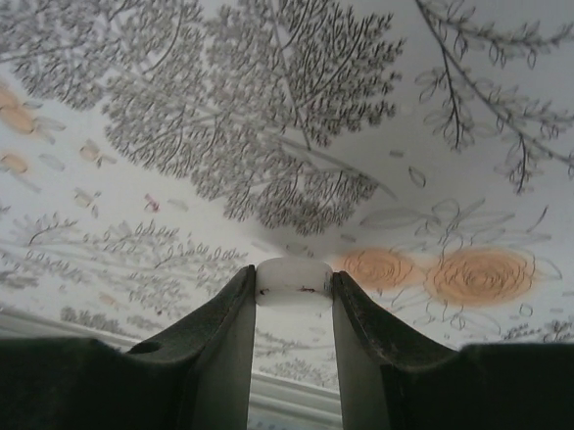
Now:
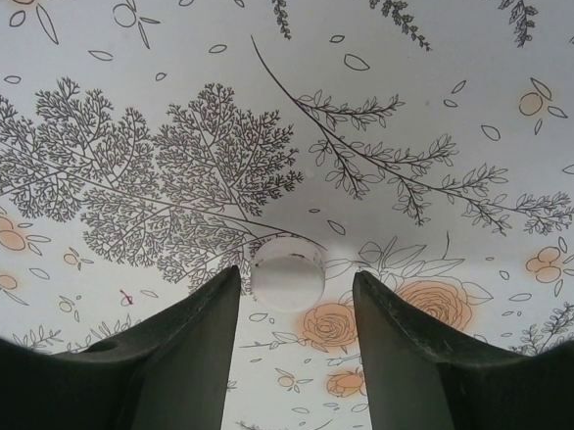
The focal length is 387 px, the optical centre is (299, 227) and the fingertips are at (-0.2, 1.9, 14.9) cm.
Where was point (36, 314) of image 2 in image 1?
[50, 202]
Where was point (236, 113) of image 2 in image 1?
[331, 7]
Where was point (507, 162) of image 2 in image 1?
out of view
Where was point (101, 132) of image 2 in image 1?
[134, 1]
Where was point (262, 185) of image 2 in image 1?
[339, 112]
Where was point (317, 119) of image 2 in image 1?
[443, 40]
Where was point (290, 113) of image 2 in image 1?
[407, 22]
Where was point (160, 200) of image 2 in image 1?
[205, 106]
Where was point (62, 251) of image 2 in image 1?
[78, 143]
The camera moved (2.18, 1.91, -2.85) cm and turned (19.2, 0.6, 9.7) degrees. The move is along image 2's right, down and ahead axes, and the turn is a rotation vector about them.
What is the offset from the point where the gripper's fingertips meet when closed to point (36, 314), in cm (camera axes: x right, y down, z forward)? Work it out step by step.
In image 1: (50, 202)
Lens distortion: small
Without the rotation = (50, 202) rotated by (-19.2, -0.6, -9.7) degrees = (41, 381)
Shift in y = 381 - 314 = 67 px
Pixels from centre = 381 - 227 = 154 px
Depth = (focal length × move down - pixels from centre × move ahead) / shift = (387 × 1.91 - 154 × (-2.85)) / 67 = (739.17 - (-438.9)) / 67 = 1178.07 / 67 = 17.6 cm
Right of the camera = (x - centre x) × depth / focal length = (36 - 299) × 17.6 / 387 = -12.0 cm
Down from the camera = (y - centre y) × depth / focal length = (314 - 227) × 17.6 / 387 = 4.0 cm
From the fingertips = (right, down, depth) - fingertips = (-12.0, 4.0, 17.6) - (-0.2, 1.9, 14.9) = (-11.8, 2.1, 2.7) cm
Between the fingers? no
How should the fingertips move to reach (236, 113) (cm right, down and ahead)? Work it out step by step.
In image 1: (331, 7)
Lens distortion: small
Without the rotation = (331, 7) rotated by (-19.2, -0.6, -9.7) degrees = (300, 154)
Shift in x = 300 - 236 = 64 px
Pixels from centre = 300 - 299 = 1 px
Depth = (focal length × move right - pixels from centre × move ahead) / shift = (387 × 2.18 - 1 × (-2.85)) / 64 = (843.66 - (-2.85)) / 64 = 846.51 / 64 = 13.2 cm
Right of the camera = (x - centre x) × depth / focal length = (236 - 299) × 13.2 / 387 = -2.1 cm
Down from the camera = (y - centre y) × depth / focal length = (113 - 227) × 13.2 / 387 = -3.9 cm
From the fingertips = (right, down, depth) - fingertips = (-2.1, -3.9, 13.2) - (-0.2, 1.9, 14.9) = (-1.9, -5.8, -1.7) cm
Between the fingers? no
